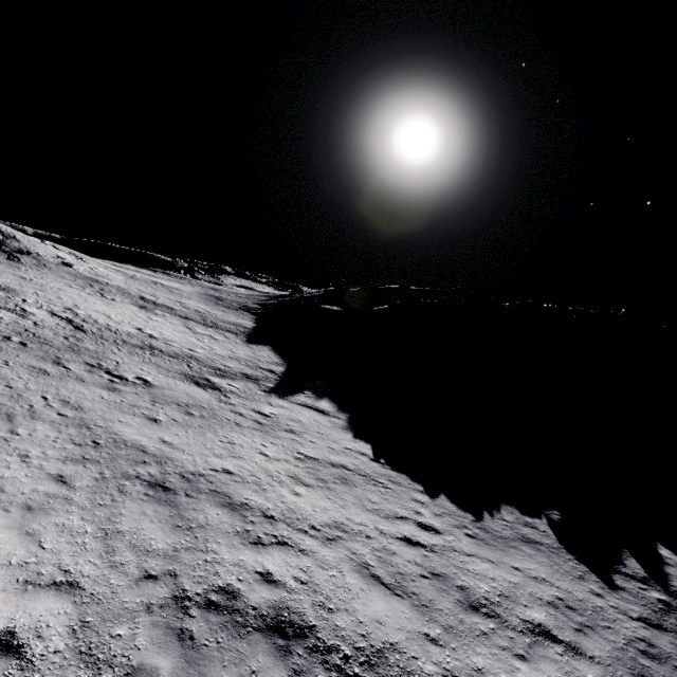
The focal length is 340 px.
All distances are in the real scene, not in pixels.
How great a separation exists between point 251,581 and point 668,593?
1125 centimetres

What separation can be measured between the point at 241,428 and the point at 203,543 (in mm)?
6504

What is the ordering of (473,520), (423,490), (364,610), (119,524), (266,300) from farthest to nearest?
(266,300) > (423,490) > (473,520) > (119,524) > (364,610)

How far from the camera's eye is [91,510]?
7.78 m

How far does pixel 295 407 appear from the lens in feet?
59.7

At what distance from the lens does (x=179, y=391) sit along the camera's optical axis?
16.0 meters

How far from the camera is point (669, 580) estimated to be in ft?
32.4

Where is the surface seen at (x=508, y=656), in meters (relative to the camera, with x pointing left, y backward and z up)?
(-3.33, -6.64, -6.24)

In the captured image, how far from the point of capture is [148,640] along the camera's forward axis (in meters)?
5.48

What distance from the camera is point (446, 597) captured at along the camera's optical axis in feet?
25.5

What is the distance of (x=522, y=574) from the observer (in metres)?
8.98

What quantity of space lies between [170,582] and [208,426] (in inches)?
284

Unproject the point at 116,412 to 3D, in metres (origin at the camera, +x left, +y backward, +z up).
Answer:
(8.16, -12.47, -2.71)

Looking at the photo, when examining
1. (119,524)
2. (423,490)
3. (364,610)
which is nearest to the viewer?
(364,610)

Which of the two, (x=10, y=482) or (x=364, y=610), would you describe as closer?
(x=364, y=610)

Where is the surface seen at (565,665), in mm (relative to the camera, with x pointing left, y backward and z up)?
(-4470, -6668, -6449)

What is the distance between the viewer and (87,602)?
583 cm

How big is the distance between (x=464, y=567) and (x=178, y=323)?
3002 cm

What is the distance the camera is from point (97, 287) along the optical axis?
35.4 meters

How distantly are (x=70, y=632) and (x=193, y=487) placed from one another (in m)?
4.16

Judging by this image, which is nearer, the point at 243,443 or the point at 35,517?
the point at 35,517

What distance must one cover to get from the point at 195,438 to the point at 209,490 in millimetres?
3136

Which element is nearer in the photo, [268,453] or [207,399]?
[268,453]
